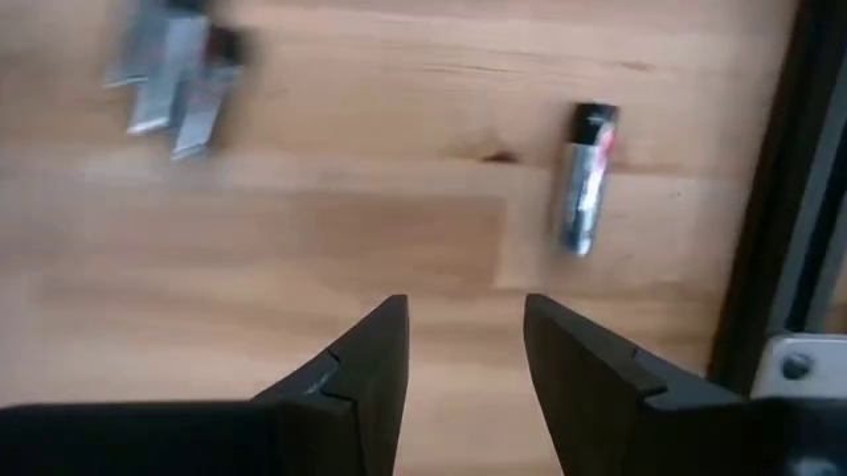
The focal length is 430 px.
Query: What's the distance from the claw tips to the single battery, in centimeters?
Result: 6.6 cm
